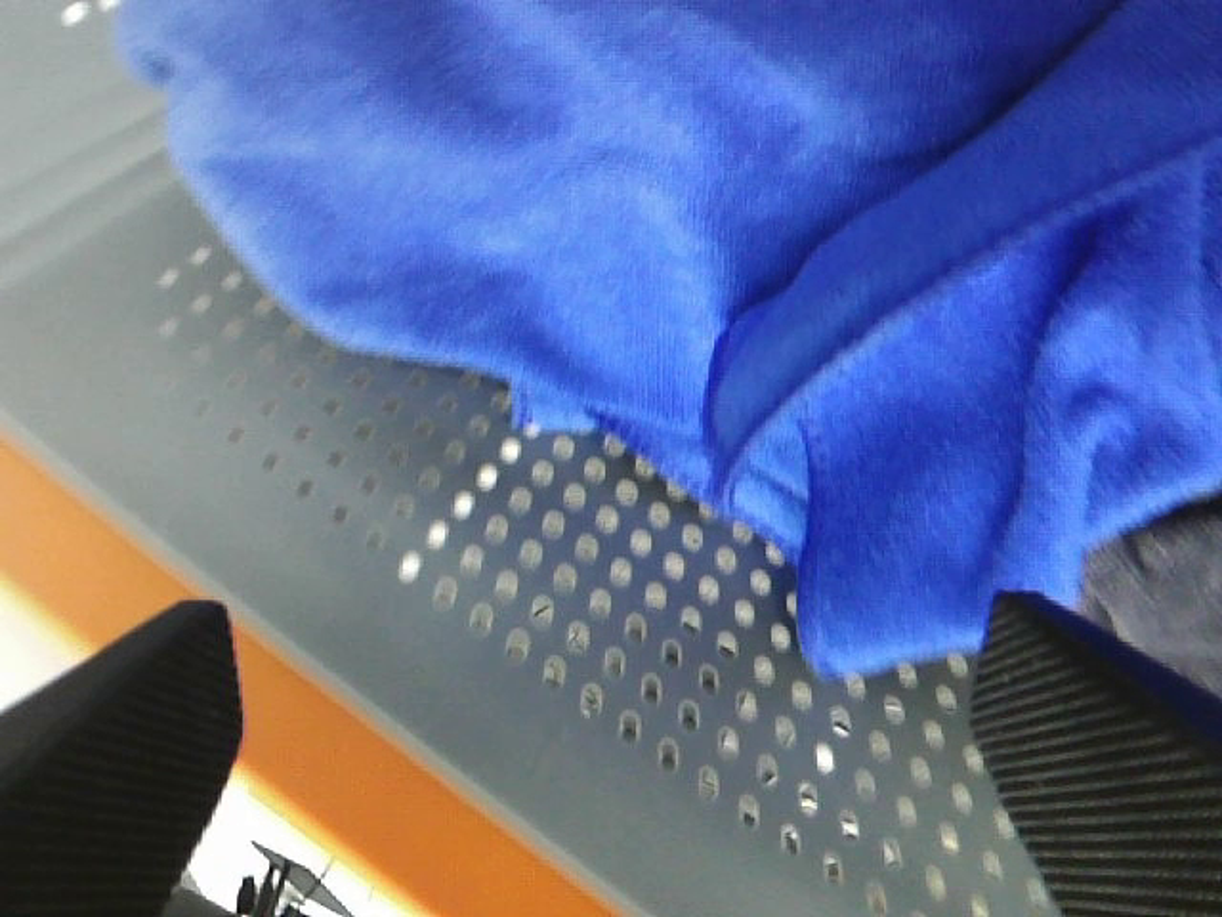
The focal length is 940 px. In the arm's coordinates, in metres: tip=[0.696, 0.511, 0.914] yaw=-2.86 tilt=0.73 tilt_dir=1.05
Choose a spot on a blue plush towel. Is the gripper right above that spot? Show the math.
Blue plush towel: at (764, 247)
Going straight down, the gripper lands at: (808, 376)
Offset right in the image ≈ -0.025 m
Offset up in the image ≈ -0.010 m (measured parallel to the ground, though from here the point appears above the landing spot)
Image right, in the arm's axes = (cos(yaw), sin(yaw)) = (cos(-2.86), sin(-2.86)) = (-0.961, -0.278)
Image up, in the arm's axes = (-sin(yaw), cos(yaw)) = (0.278, -0.961)
Move = offset right · image right + offset up · image up = -0.025 · (-0.961, -0.278) + (-0.010) · (0.278, -0.961) = (0.021, 0.017) m
New position = tip + move = (0.696, 0.511) + (0.021, 0.017) = (0.717, 0.528) m
Distance to move = √(0.021² + 0.017²) = 0.027 m
Lined up (within 0.02 m)? 0.027 ≥ 0.02, so no
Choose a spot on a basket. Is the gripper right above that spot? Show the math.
Basket: at (631, 648)
Going straight down, the gripper lands at: (808, 376)
Offset right in the image ≈ -0.019 m
Offset up in the image ≈ -0.088 m
Image right, in the arm's axes = (cos(yaw), sin(yaw)) = (cos(-2.86), sin(-2.86)) = (-0.961, -0.278)
Image up, in the arm's axes = (-sin(yaw), cos(yaw)) = (0.278, -0.961)
Move = offset right · image right + offset up · image up = -0.019 · (-0.961, -0.278) + (-0.088) · (0.278, -0.961) = (-0.006, 0.090) m
New position = tip + move = (0.696, 0.511) + (-0.006, 0.090) = (0.690, 0.601) m
Distance to move = √((-0.006)² + 0.090²) = 0.090 m
Lined up (within 0.02 m)? 0.090 ≥ 0.02, so no
